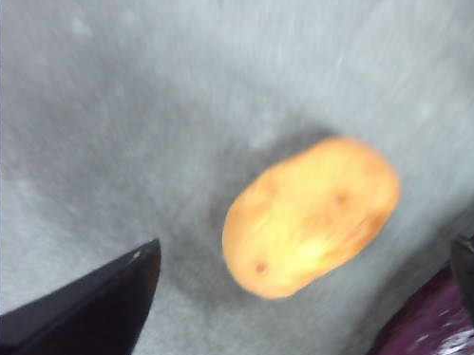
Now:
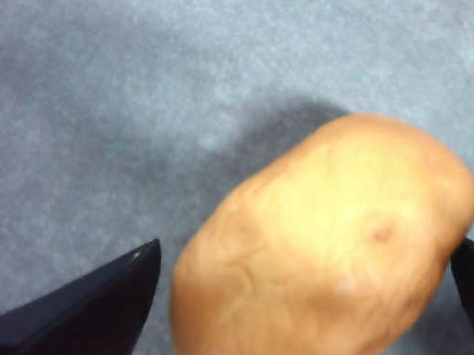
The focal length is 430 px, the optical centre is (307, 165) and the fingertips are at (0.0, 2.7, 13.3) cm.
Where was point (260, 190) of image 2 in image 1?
[280, 171]
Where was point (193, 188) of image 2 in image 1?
[242, 169]
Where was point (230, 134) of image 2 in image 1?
[269, 140]
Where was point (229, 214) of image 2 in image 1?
[263, 181]
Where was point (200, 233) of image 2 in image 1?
[246, 190]
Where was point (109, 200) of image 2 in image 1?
[193, 170]
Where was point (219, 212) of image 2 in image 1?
[257, 181]
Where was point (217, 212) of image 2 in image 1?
[256, 180]
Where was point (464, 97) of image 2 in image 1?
[417, 136]
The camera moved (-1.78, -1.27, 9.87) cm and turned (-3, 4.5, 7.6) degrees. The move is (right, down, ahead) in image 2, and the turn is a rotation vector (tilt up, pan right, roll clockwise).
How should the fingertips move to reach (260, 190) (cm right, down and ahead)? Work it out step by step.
In image 1: (280, 171)
Lens distortion: small
Corrected for the turn = (280, 171) rotated by (3, -4.5, -7.6) degrees = (245, 154)
Disparity in y = 154 - 190 = -36 px
Pixels from centre = 154 - 165 = -11 px
Depth = (focal length × move down - pixels from centre × move ahead) / disparity = (430 × (-1.27) - (-11) × 9.87) / (-36) = (-546.1 - (-108.57)) / (-36) = -437.53 / (-36) = 12.2 cm
Right of the camera = (x - centre x) × depth / focal length = (260 - 307) × 12.2 / 430 = -1.3 cm
Down from the camera = (y - centre y) × depth / focal length = (190 - 165) × 12.2 / 430 = 0.7 cm
Offset = (right, down, depth) - fingertips = (-1.3, 0.7, 12.2) - (0.0, 2.7, 13.3) = (-1.3, -2.0, -1.1) cm
Between the fingers? no
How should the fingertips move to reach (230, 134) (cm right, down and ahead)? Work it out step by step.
In image 1: (269, 140)
Lens distortion: small
Corrected for the turn = (269, 140) rotated by (3, -4.5, -7.6) degrees = (230, 125)
Disparity in y = 125 - 134 = -9 px, too small to triangulate
Depth by eye ≈ 16.4 cm
Right of the camera = (x - centre x) × depth / focal length = (230 - 307) × 16.4 / 430 = -2.9 cm
Down from the camera = (y - centre y) × depth / focal length = (134 - 165) × 16.4 / 430 = -1.2 cm
Offset = (right, down, depth) - fingertips = (-2.9, -1.2, 16.4) - (0.0, 2.7, 13.3) = (-2.9, -3.9, 3.1) cm
Between the fingers? no
